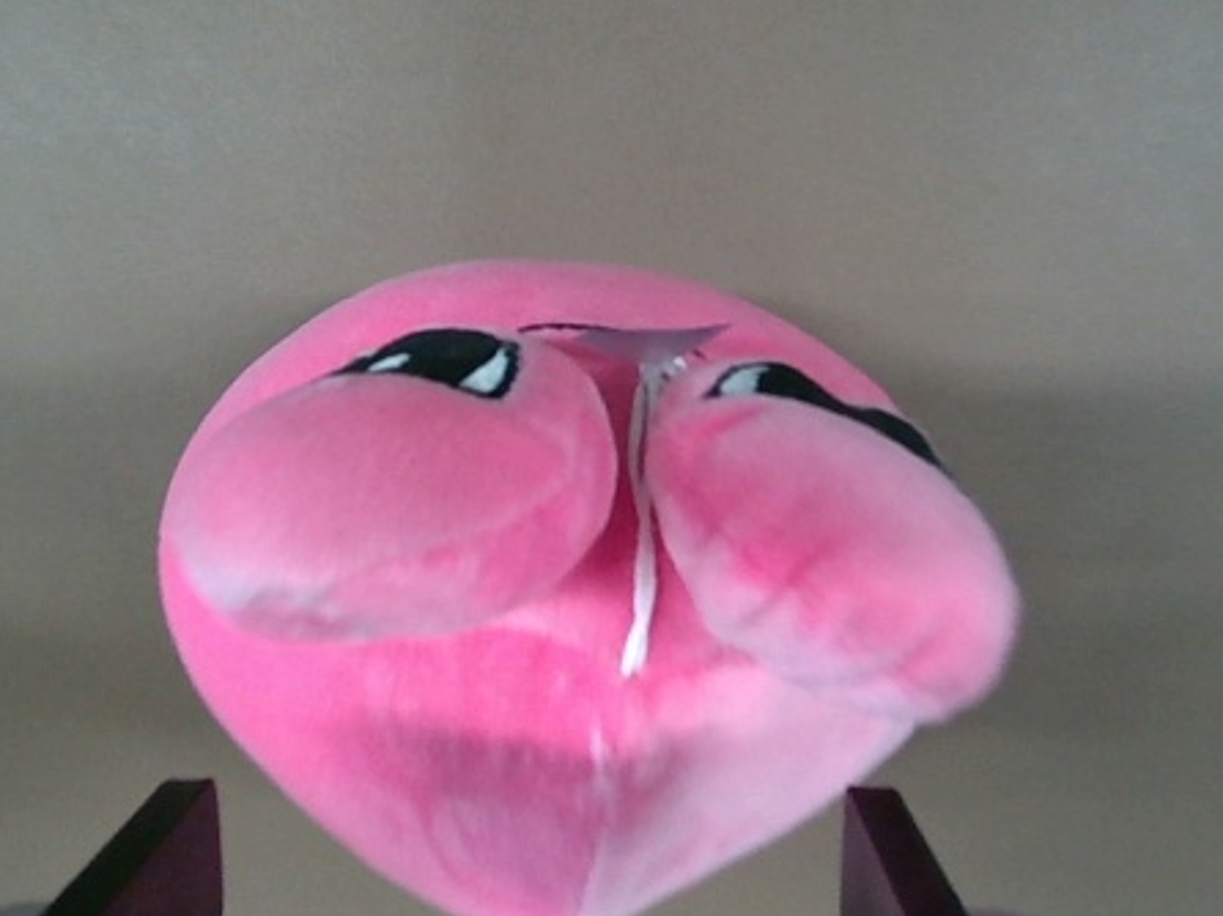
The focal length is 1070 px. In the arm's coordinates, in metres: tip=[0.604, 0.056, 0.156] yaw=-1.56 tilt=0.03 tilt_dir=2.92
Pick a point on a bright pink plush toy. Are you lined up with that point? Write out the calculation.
Bright pink plush toy: at (560, 571)
Spot straight below the gripper: (548, 765)
Gap right in the image ≈ 0.004 m
Gap up in the image ≈ 0.043 m
Image right, in the arm's axes = (cos(yaw), sin(yaw)) = (cos(-1.56), sin(-1.56)) = (0.011, -1.000)
Image up, in the arm's axes = (-sin(yaw), cos(yaw)) = (1.000, 0.011)
Move = gap right × image right + gap up × image up = 0.004 × (0.011, -1.000) + 0.043 × (1.000, 0.011) = (0.043, -0.004) m
Goal = tip + move = (0.604, 0.056) + (0.043, -0.004) = (0.647, 0.052) m
Distance to move = √(0.043² + (-0.004)²) = 0.043 m
Lined up (within 0.02 m)? 0.043 ≥ 0.02, so no
